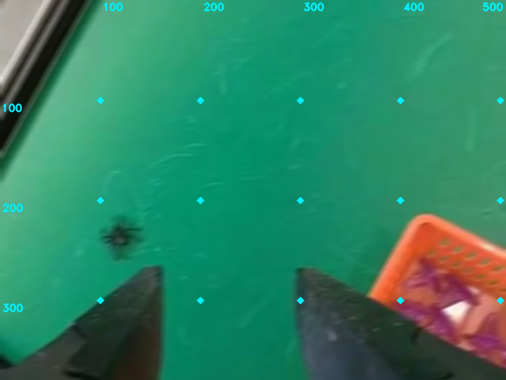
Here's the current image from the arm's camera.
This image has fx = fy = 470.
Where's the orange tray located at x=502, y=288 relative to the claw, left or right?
Right
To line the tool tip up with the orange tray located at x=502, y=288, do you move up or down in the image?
Down
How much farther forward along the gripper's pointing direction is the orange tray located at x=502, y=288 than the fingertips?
5.3 inches
